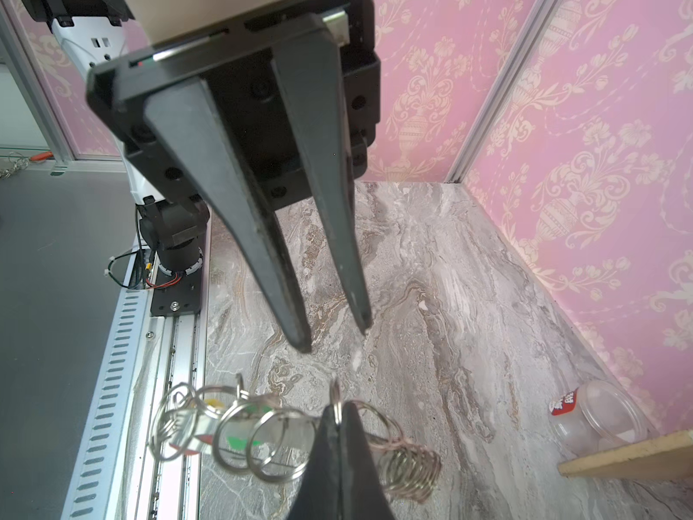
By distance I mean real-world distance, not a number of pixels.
Q: I'm wondering how far the spot at pixel (461, 81) is from the spot at pixel (375, 203).
A: About 36.2 cm
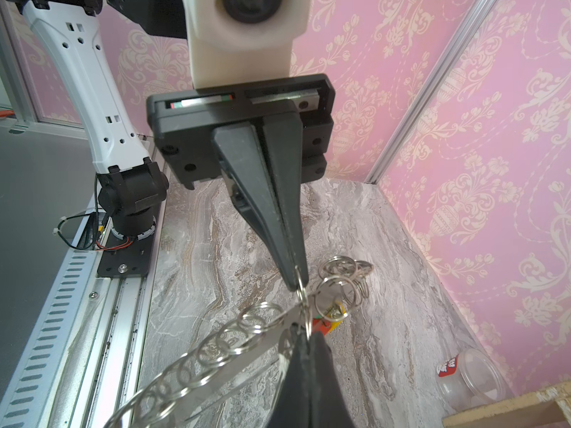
Q: I'm wondering how far the spot at pixel (43, 390) is from the spot at pixel (456, 325).
A: About 76.9 cm
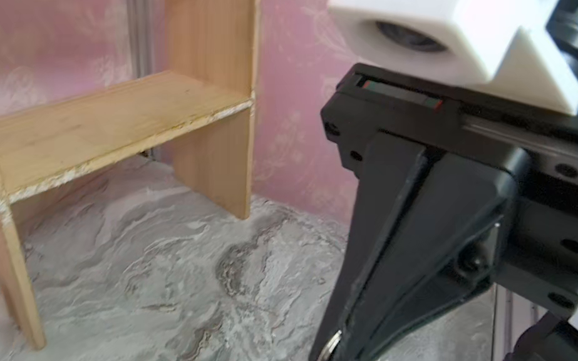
Q: I'm wondering how far the spot at pixel (170, 196) is from the spot at pixel (232, 88).
A: About 24.9 cm
